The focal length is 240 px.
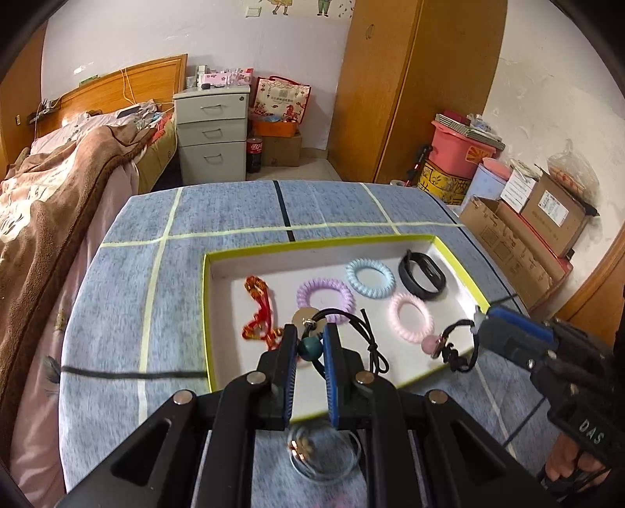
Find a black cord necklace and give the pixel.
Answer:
[367, 338]

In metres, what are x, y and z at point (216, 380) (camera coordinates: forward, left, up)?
(0.144, 0.063, -0.076)

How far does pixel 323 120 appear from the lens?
153.2cm

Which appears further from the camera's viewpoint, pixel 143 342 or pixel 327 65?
pixel 327 65

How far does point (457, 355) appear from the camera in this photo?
13.7 centimetres

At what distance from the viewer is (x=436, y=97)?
766 millimetres

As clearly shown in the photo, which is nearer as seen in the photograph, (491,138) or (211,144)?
(491,138)

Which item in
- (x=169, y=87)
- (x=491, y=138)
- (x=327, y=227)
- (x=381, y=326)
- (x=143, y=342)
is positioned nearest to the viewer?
(x=143, y=342)

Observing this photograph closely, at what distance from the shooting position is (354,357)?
9.1 centimetres

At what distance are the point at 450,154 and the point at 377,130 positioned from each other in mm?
361

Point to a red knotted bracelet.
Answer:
(260,313)

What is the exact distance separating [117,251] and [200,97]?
1.07m

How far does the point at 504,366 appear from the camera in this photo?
19.3 centimetres

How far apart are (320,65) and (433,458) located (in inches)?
72.83

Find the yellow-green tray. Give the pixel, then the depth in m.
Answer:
(206,313), 0.168 m

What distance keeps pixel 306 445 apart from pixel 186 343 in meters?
0.12

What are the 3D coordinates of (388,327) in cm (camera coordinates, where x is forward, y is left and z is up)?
(21.5, -7.6, -5.5)

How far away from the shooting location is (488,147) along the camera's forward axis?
76.2 centimetres

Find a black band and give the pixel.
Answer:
(422,274)

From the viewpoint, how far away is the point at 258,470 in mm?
120

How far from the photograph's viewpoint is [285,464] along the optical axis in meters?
0.13
